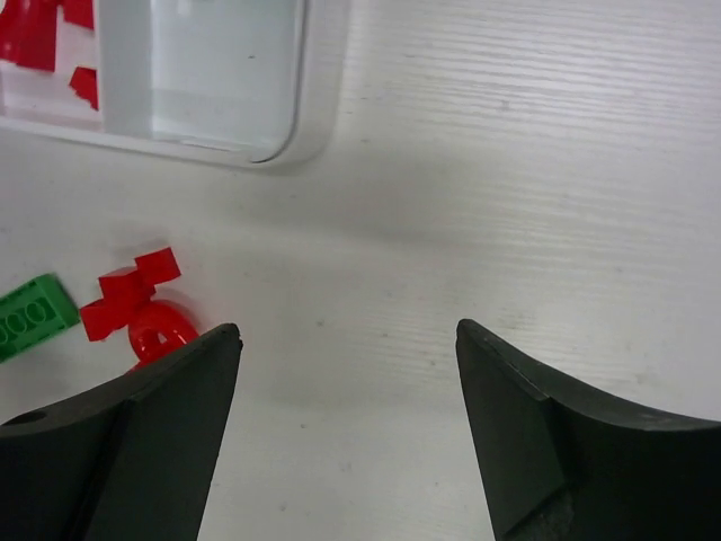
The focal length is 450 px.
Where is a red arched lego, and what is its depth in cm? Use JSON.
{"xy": [159, 329], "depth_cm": 22.6}
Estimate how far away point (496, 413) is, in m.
0.105
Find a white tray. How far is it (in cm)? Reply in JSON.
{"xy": [219, 81], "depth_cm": 19.2}
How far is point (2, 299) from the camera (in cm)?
24.2
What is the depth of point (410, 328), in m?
0.216
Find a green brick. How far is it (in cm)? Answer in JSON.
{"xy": [38, 310], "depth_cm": 24.2}
